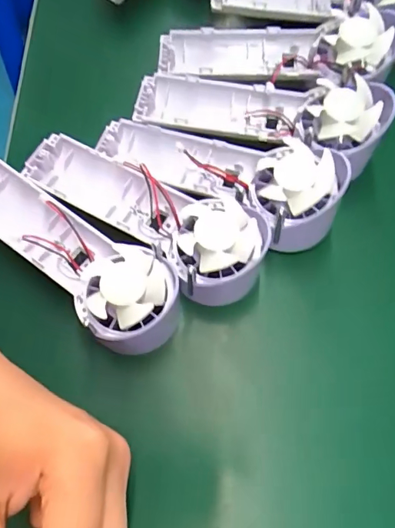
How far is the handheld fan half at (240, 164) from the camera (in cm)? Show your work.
Endpoints: (95, 146), (348, 186)
Actual size ≈ 17.6 cm
Size in the image = √((348 − 95)² + (186 − 146)²) = 256 px
Focal length ≈ 450 px
Distance from the camera = focal length × actual size ÷ size in the image = 450 × 17.6 ÷ 256 = 30.9 cm
